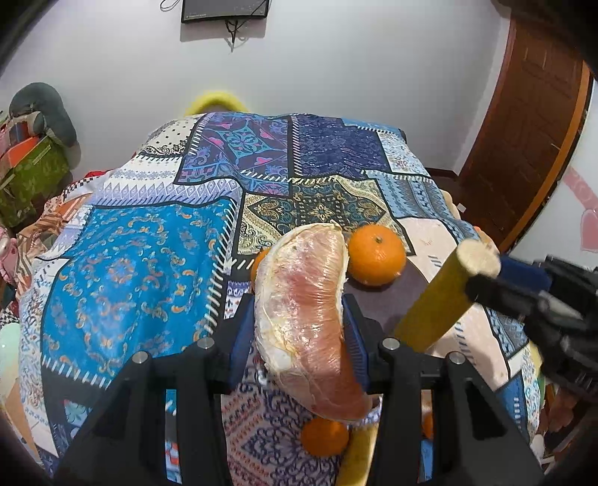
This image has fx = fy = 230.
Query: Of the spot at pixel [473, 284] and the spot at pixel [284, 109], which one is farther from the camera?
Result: The spot at pixel [284, 109].
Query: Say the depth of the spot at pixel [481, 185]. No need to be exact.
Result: 1.50 metres.
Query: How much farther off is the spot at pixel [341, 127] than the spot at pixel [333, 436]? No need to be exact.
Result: 0.37 metres.
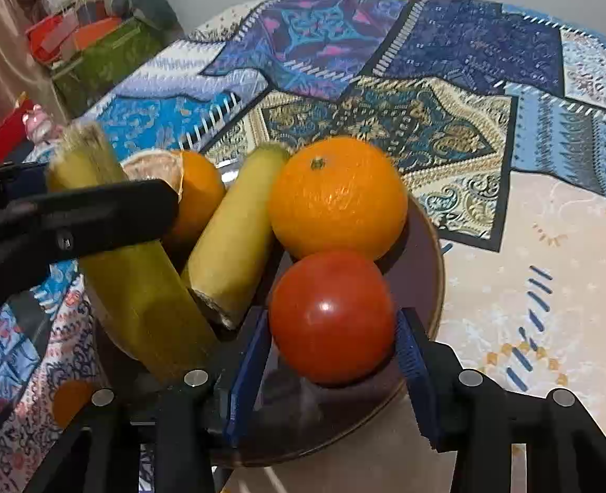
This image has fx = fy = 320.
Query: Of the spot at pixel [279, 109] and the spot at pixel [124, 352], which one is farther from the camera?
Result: The spot at pixel [279, 109].
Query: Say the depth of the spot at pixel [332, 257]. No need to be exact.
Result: 0.12 metres.
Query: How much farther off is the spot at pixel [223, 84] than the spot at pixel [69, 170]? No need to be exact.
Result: 0.22 metres.
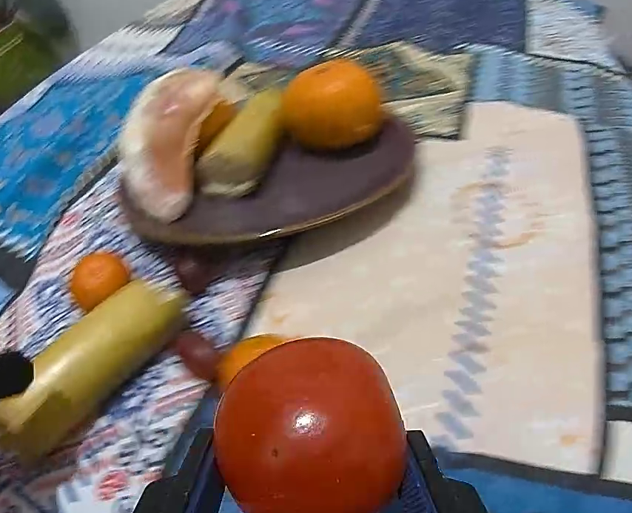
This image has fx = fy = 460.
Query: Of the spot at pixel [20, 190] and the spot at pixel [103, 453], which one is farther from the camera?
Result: The spot at pixel [20, 190].
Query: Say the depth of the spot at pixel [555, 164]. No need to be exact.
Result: 0.28 metres.
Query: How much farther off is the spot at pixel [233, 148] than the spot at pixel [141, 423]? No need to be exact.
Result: 0.08 metres.
